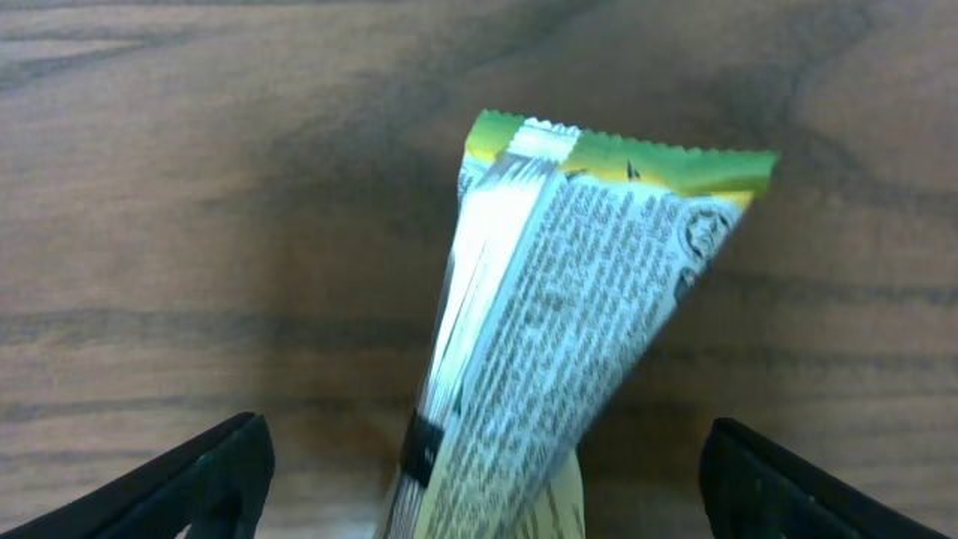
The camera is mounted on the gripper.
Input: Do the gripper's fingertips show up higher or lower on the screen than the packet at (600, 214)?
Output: lower
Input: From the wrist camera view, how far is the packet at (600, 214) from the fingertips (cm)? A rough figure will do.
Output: 5 cm
